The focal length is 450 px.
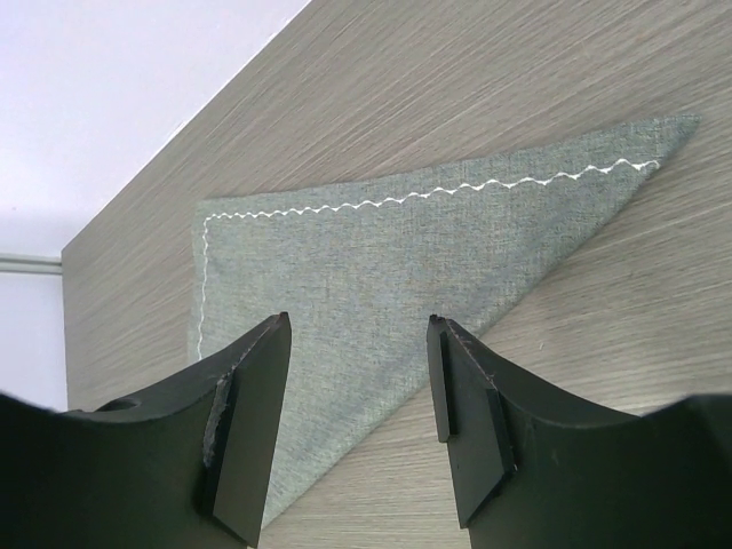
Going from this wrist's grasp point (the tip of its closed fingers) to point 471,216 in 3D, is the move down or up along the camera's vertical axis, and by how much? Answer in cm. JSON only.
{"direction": "up", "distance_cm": 5.8}

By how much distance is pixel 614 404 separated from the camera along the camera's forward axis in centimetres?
25.1

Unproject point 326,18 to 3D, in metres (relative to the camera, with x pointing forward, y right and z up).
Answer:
(0.422, -0.039, 0.242)

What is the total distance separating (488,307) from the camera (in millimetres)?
300

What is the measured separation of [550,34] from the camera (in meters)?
0.29

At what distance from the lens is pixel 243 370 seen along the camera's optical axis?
0.313ft

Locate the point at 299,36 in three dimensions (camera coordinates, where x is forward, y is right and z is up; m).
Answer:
(0.446, -0.069, 0.239)

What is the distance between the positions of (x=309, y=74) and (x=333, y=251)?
0.18m

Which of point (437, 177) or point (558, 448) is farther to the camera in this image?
point (437, 177)

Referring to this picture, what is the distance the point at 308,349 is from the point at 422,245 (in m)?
0.15

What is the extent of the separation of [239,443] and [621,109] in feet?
0.90

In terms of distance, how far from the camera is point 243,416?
95 millimetres

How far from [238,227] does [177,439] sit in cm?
44.5

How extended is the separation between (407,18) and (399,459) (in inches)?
13.71

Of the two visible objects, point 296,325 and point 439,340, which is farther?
point 296,325

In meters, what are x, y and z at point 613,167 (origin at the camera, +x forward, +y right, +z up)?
(0.246, 0.136, 0.059)

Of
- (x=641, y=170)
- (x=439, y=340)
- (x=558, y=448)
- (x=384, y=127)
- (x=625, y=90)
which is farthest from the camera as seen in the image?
(x=384, y=127)

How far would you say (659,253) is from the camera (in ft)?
0.79

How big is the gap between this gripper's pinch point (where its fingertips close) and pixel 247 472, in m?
0.06

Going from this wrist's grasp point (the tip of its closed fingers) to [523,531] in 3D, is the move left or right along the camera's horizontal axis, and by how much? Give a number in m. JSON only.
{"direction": "right", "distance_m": 0.028}

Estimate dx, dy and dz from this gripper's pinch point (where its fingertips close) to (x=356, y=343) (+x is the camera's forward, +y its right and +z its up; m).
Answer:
(0.224, -0.007, -0.040)

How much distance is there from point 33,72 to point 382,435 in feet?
1.64

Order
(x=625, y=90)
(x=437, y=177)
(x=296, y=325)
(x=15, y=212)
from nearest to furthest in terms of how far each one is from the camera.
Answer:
(x=625, y=90)
(x=437, y=177)
(x=296, y=325)
(x=15, y=212)

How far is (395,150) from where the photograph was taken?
0.36m

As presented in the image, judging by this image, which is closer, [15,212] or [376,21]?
[376,21]

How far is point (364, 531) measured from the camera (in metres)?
0.36

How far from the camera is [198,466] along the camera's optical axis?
0.236ft
